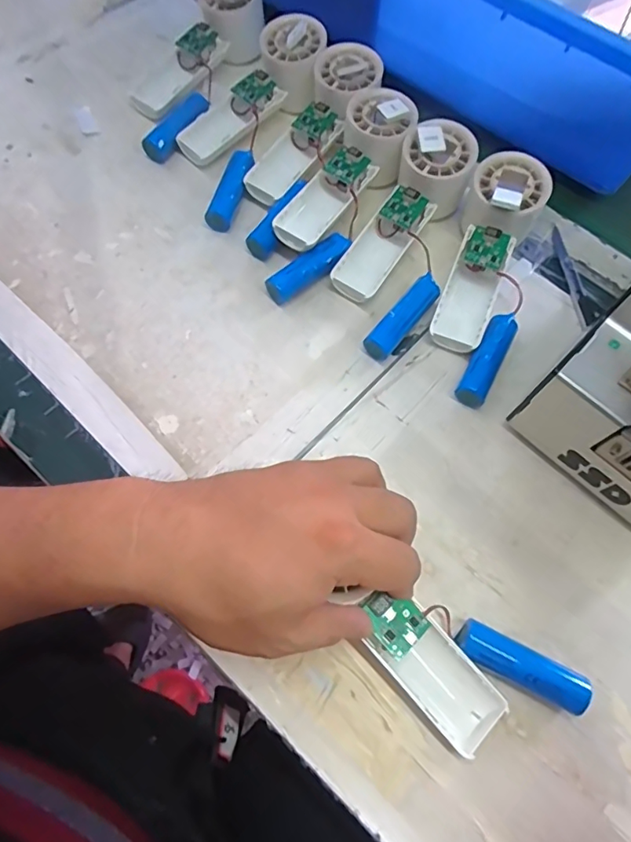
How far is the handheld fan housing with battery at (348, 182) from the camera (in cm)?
40.3
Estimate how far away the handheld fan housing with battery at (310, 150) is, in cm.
43.0
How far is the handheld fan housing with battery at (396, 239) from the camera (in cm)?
40.6
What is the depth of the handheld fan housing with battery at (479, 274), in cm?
37.8
